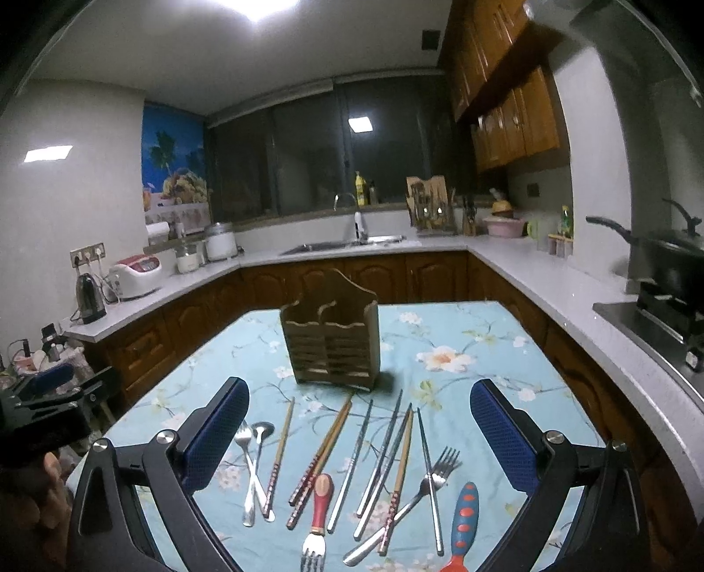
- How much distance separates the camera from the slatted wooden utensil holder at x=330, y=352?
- 42.0 cm or so.
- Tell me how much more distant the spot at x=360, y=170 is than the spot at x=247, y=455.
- Something like 171.4 cm.
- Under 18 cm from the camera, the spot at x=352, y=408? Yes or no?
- no
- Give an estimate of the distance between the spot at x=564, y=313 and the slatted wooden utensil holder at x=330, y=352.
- Around 49.6 cm.
